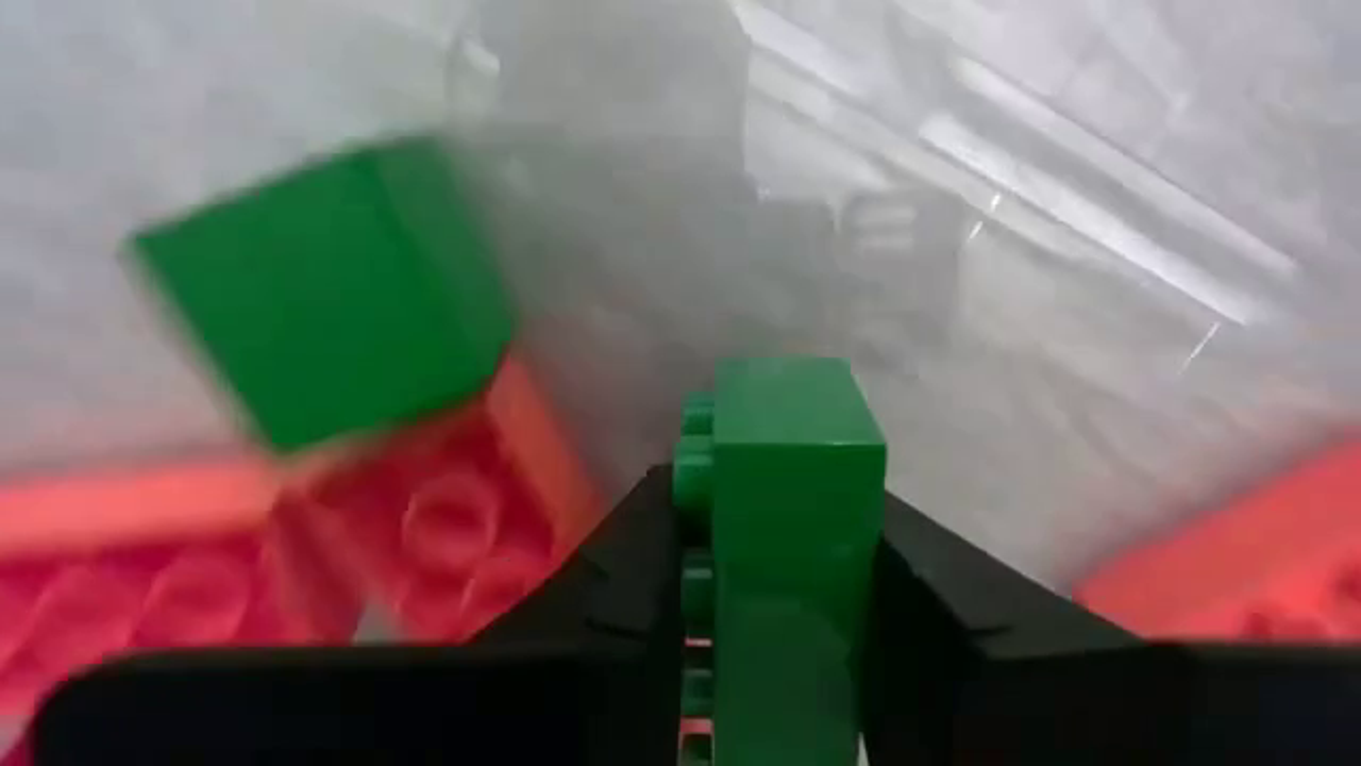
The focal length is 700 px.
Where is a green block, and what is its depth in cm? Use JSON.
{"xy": [324, 275], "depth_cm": 7.8}
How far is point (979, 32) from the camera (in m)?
0.10
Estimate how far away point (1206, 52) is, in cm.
10.2
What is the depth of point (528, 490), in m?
0.10
